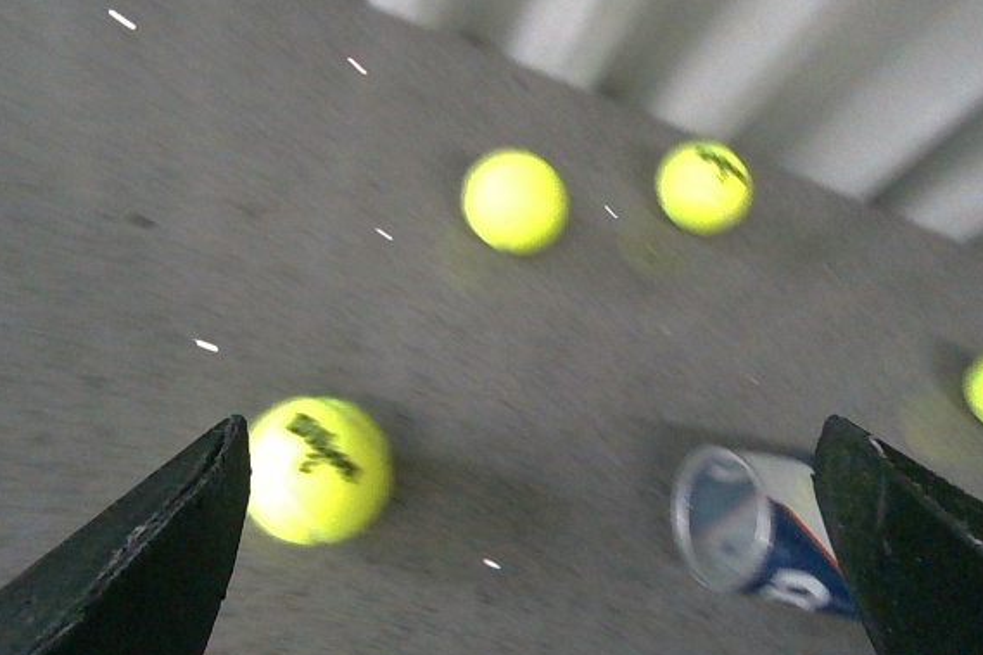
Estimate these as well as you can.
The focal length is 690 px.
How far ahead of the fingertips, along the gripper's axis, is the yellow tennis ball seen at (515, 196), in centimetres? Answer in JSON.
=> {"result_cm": 35}
